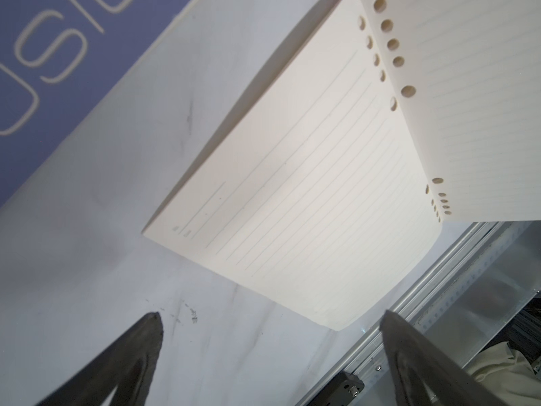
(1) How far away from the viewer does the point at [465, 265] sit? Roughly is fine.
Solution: Close to 0.30 meters.
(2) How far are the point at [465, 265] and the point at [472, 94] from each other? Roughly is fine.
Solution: Roughly 0.26 meters in a straight line.
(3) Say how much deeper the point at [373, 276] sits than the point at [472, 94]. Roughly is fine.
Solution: Something like 0.09 meters.
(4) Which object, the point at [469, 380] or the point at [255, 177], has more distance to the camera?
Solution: My answer is the point at [255, 177].
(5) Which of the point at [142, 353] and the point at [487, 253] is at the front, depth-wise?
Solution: The point at [142, 353], it seems.
